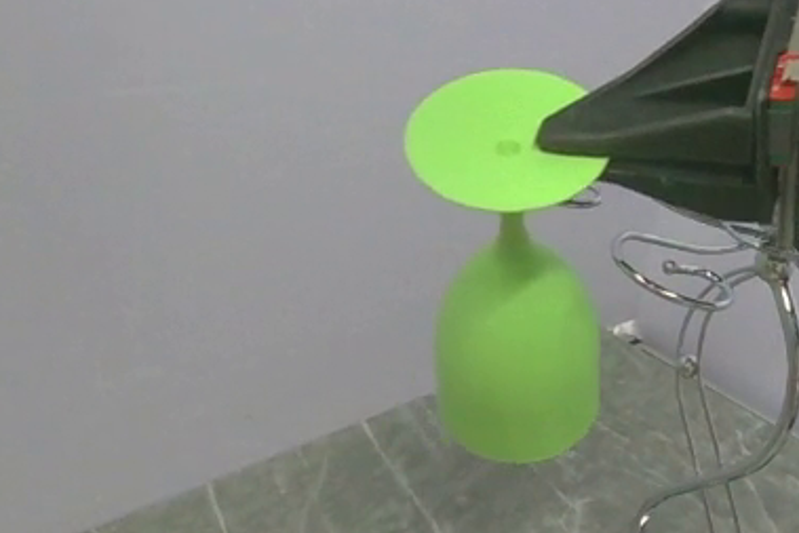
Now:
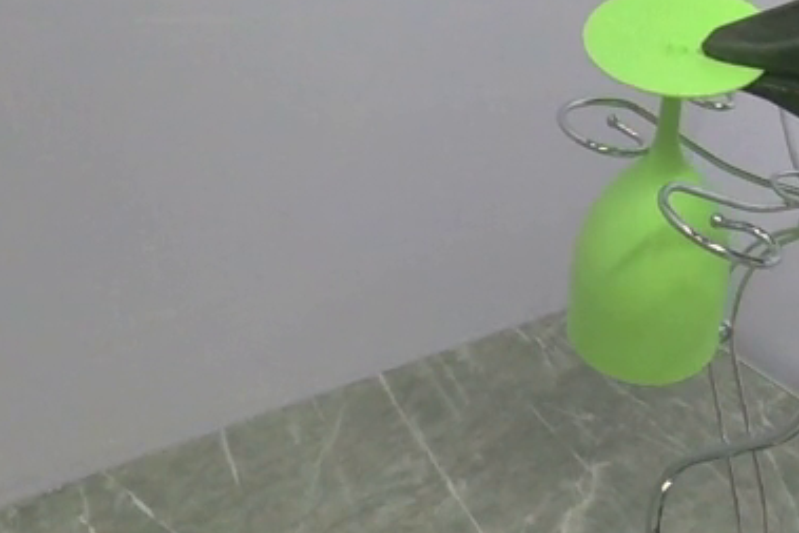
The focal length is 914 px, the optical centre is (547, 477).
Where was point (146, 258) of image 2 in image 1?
[128, 319]
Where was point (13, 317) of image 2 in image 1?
[0, 382]
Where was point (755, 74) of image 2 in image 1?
moved
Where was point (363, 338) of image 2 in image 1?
[345, 387]
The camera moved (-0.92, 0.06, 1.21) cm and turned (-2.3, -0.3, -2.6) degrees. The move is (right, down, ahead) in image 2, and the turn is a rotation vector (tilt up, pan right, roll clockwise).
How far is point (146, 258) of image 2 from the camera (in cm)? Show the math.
Match in image 1: (128, 319)
Lens distortion: small
Without the rotation = (128, 319) rotated by (2.3, 0.3, 2.6) degrees = (139, 262)
Parallax in x = 139 − 146 = -7 px, too small to triangulate
Depth ≈ 58.8 cm
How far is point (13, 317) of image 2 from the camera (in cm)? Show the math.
Match in image 1: (0, 382)
Lens distortion: small
Without the rotation = (0, 382) rotated by (2.3, 0.3, 2.6) degrees = (9, 320)
Parallax in x = 9 − 13 = -4 px, too small to triangulate
Depth ≈ 54.8 cm
